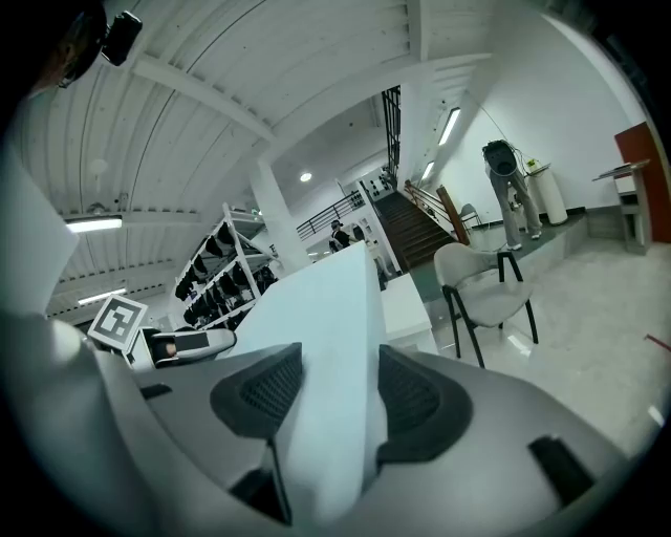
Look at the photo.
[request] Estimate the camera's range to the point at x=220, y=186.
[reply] 2064 mm or so.
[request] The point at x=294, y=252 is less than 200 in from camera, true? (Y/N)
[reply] Y
